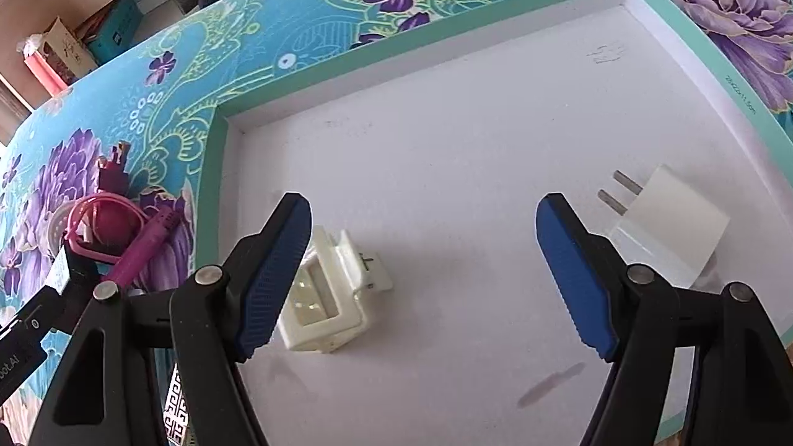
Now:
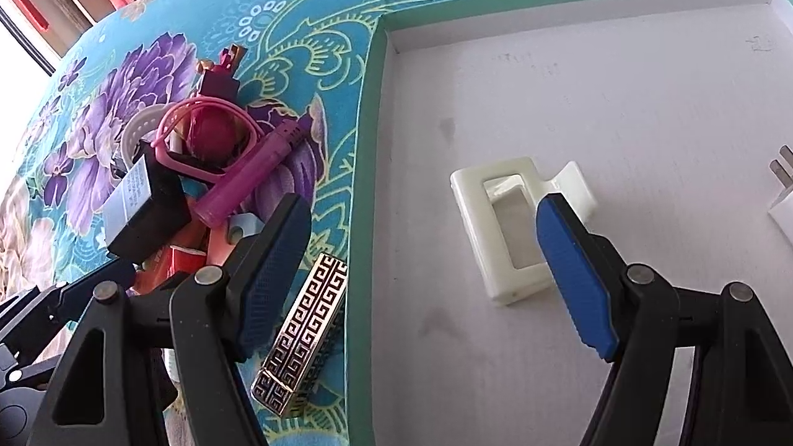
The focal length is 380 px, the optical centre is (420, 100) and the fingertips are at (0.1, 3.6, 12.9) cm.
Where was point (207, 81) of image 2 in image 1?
[101, 178]
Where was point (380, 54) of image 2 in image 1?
[220, 140]
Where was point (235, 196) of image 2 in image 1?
[128, 276]
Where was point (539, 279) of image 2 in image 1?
[345, 328]
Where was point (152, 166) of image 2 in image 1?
[70, 255]
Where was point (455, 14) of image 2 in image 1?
[285, 90]
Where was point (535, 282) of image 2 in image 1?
[342, 330]
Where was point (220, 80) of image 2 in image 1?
[112, 176]
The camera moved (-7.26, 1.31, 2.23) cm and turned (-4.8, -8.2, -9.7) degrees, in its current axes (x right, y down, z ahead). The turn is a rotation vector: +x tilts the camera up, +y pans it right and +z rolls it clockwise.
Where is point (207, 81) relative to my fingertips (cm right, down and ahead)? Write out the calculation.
In image 1: (101, 178)
Lens distortion: too large to triangulate
Depth ≈ 21.5 cm
Right of the camera ≈ -13.6 cm
Down from the camera ≈ -1.2 cm
Offset = (right, down, depth) - fingertips = (-13.6, -1.2, 21.5) - (0.1, 3.6, 12.9) = (-13.7, -4.8, 8.6) cm
Would the fingertips close on that exact spot? no
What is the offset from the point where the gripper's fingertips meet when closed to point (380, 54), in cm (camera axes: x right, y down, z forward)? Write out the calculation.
In image 1: (220, 140)
Lens distortion: too large to triangulate
Depth ≈ 20.6 cm
Right of the camera = (x - centre x) · depth / focal length = (380 - 420) · 20.6 / 380 = -2.2 cm
Down from the camera = (y - centre y) · depth / focal length = (54 - 100) · 20.6 / 380 = -2.5 cm
Offset = (right, down, depth) - fingertips = (-2.2, -2.5, 20.6) - (0.1, 3.6, 12.9) = (-2.3, -6.1, 7.7) cm
Would the fingertips close on that exact spot? no
